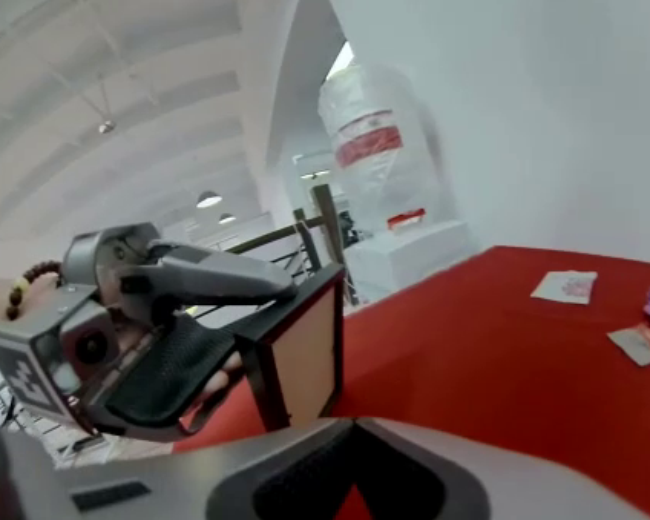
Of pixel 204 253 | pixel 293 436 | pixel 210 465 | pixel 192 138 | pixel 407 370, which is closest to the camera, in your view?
pixel 210 465

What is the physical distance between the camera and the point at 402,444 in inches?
2.54

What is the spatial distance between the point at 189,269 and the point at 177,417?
7.6 cm

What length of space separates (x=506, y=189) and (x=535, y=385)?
1.700 ft

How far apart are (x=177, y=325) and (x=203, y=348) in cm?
2.6

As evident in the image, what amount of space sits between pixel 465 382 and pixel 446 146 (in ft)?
2.208

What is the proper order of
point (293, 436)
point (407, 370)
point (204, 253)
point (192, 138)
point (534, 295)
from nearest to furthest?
point (293, 436) → point (204, 253) → point (407, 370) → point (534, 295) → point (192, 138)

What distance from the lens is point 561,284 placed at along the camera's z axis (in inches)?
10.14

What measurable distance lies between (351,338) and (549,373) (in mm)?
276

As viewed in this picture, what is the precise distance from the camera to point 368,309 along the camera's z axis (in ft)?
1.467

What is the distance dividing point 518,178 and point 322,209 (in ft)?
6.139

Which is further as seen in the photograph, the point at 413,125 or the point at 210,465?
the point at 413,125

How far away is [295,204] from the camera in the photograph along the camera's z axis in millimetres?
4517

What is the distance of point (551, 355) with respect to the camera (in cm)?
16.0

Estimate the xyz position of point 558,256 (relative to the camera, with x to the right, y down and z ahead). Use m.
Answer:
(0.483, -0.030, 0.349)

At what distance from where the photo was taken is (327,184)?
2.232m

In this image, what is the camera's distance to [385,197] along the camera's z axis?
0.584m

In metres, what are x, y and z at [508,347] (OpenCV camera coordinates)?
(0.208, 0.092, 0.202)

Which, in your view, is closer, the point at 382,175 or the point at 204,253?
the point at 204,253

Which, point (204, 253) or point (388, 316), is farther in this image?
point (388, 316)

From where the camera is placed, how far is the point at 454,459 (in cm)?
4.9

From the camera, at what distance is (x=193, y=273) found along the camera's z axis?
120 mm

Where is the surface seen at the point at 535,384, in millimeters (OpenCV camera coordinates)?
(193, 107, 141)
